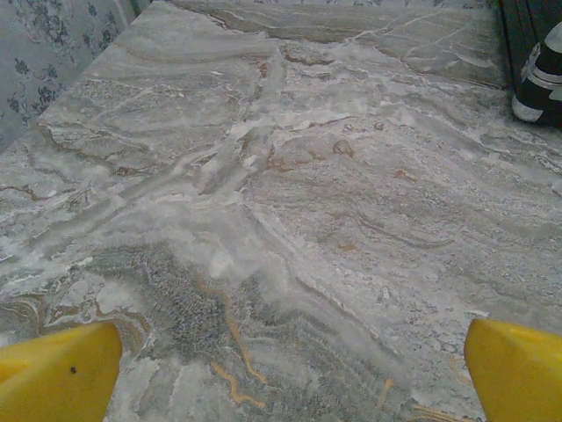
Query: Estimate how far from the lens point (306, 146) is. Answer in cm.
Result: Somewhere near 22.9 cm.
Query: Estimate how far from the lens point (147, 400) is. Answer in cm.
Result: Somewhere near 14.0 cm.
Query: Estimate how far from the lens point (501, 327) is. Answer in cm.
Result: Somewhere near 8.1 cm.
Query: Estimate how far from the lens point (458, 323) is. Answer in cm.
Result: Somewhere near 15.3 cm.
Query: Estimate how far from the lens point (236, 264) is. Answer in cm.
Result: Somewhere near 17.7 cm.
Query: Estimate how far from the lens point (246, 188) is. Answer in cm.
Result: Somewhere near 20.8 cm.
